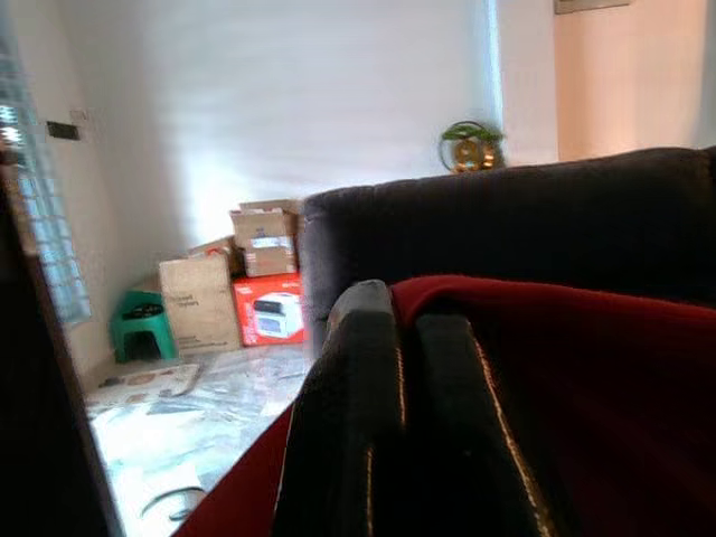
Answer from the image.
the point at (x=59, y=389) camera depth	869 mm
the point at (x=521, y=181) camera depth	757 mm
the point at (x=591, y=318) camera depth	76 mm
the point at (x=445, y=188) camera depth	750 mm
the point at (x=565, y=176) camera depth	762 mm
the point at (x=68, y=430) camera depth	886 mm
